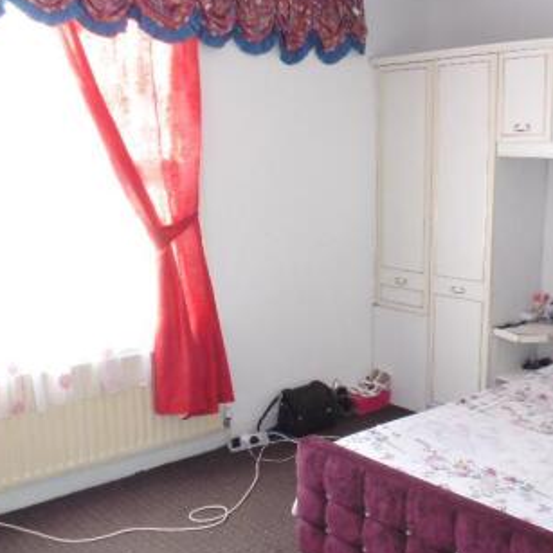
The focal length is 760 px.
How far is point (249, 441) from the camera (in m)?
4.08
